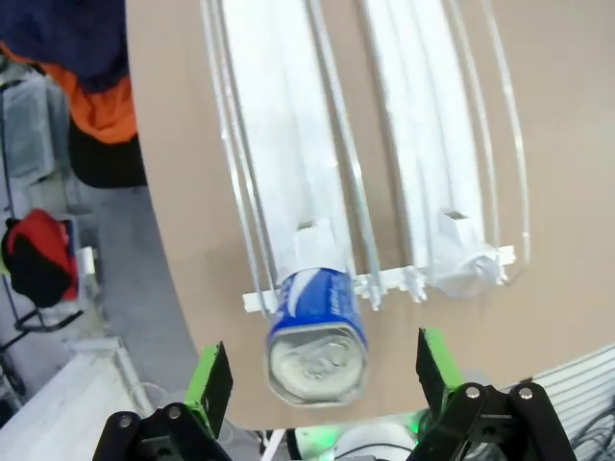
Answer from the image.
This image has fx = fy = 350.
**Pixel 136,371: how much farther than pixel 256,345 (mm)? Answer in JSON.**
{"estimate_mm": 1074}

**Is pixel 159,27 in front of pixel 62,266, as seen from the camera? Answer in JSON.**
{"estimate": true}

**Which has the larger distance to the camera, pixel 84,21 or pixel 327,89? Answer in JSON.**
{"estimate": "pixel 84,21"}

